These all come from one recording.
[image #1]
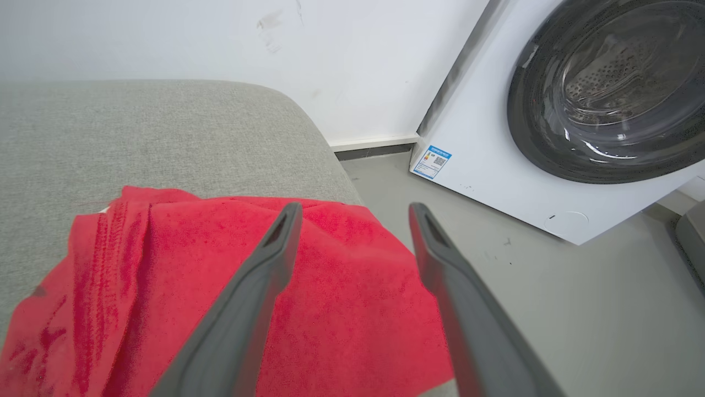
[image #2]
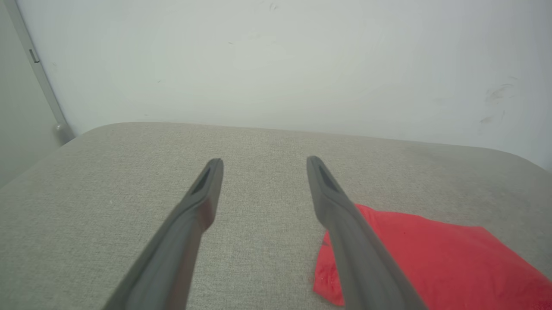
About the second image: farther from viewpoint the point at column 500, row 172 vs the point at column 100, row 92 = The point at column 100, row 92.
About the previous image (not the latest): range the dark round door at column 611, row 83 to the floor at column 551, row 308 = 60.7 centimeters.
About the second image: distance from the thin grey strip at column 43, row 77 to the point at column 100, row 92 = 16.8 centimeters.
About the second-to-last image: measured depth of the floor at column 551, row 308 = 76.0 centimeters.
